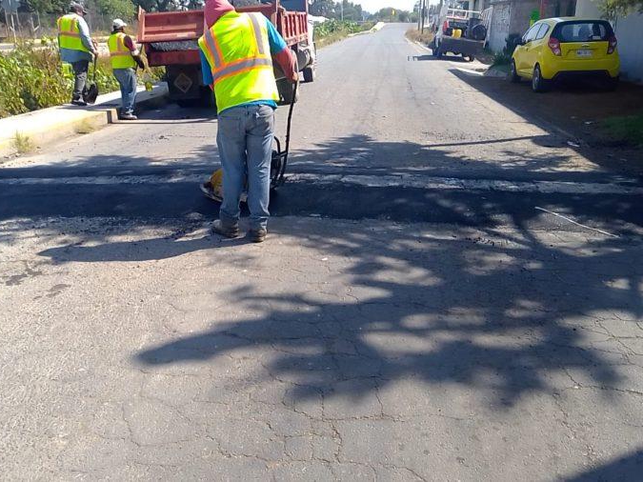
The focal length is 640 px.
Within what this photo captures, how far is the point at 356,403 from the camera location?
10.6 ft

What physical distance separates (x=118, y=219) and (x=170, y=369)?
9.58ft

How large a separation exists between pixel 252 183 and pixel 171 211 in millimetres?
1308

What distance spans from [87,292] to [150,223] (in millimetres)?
1566

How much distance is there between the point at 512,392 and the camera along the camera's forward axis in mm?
3353

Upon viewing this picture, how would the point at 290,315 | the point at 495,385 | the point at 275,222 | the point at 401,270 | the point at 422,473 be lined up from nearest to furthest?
the point at 422,473, the point at 495,385, the point at 290,315, the point at 401,270, the point at 275,222

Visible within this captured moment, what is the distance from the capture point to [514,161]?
8.40 metres

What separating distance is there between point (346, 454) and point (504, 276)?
93.3 inches

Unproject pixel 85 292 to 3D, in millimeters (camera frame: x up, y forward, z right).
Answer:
(-371, 4526, -1688)

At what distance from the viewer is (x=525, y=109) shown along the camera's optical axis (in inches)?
520

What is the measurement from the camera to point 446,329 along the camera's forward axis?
3.99 metres

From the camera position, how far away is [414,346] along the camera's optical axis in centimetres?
378

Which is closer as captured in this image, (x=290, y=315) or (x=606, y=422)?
(x=606, y=422)

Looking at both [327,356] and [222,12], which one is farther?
[222,12]

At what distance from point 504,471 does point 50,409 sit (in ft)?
7.23

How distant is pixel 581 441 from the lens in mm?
3007

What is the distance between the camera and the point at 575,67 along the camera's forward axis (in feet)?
46.0

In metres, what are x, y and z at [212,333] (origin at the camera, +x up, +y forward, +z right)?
(-0.57, 3.92, -0.67)

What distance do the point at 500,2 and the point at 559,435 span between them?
34.5 meters

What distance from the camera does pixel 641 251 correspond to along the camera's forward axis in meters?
5.31

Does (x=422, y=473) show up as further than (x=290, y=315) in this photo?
No

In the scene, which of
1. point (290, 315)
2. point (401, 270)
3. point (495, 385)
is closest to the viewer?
point (495, 385)

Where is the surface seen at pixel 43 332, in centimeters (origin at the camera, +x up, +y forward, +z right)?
(-58, 396, -174)
